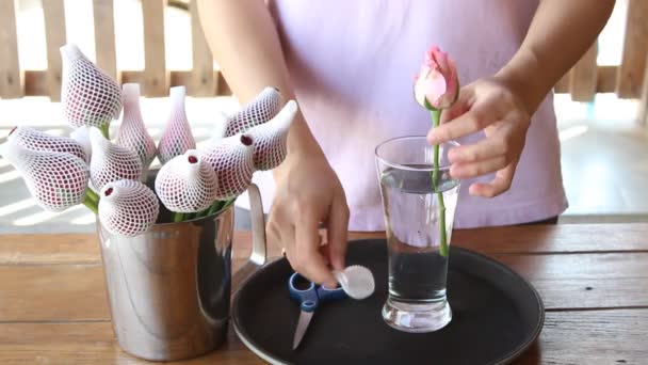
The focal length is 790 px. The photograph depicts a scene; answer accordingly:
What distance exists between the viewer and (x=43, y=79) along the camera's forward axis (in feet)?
10.6

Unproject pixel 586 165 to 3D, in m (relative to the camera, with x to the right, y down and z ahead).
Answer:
(0.96, -0.06, 2.91)

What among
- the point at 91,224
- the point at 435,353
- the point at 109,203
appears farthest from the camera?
the point at 91,224

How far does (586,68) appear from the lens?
3199 millimetres

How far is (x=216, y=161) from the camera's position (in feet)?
2.02

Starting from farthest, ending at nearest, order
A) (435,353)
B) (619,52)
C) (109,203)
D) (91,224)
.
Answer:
(619,52), (91,224), (435,353), (109,203)

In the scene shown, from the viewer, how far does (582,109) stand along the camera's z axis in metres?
3.49

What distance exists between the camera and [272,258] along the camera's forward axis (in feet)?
2.91

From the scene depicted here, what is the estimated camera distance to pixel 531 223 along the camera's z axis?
3.43ft

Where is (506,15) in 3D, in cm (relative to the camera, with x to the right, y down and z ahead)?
(23, -21, 101)

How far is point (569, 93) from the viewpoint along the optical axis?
3.31 meters

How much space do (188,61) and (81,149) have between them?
9.96ft

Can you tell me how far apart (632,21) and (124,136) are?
288 cm

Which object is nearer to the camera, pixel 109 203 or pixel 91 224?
pixel 109 203

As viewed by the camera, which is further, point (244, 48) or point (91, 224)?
point (91, 224)

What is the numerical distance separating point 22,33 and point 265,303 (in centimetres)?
335

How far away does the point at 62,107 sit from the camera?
0.63 m

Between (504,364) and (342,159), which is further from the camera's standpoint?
(342,159)

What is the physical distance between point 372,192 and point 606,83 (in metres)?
2.56

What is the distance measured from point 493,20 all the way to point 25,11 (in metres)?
3.45

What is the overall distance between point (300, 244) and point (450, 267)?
0.21m

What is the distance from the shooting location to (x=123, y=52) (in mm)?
3590

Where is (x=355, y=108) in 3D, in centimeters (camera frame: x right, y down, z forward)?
(4, -10, 103)
